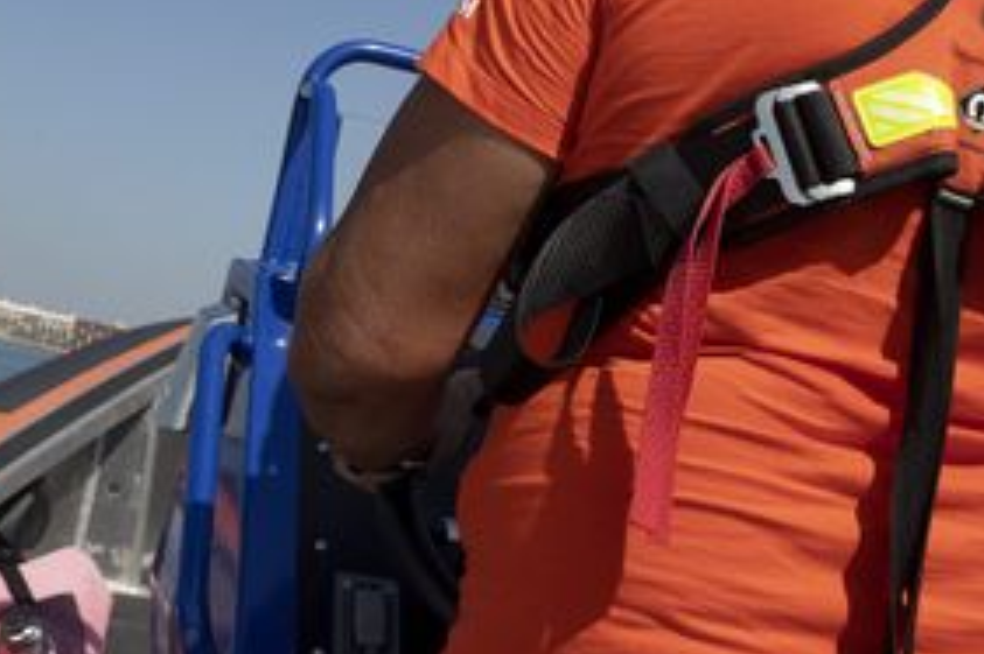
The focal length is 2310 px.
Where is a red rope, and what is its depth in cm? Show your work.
Location: (684, 344)
Edge pixels: (639, 526), (754, 148)
Size in pixels = √((754 − 639)² + (526 − 148)²) = 395 px
Real size ≈ 23.5 cm
Distance from the camera = focal length × real size ÷ size in pixels = 2310 × 23.5 ÷ 395 = 137.4 cm
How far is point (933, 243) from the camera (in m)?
1.433
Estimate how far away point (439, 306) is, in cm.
147.3
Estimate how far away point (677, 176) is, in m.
1.420
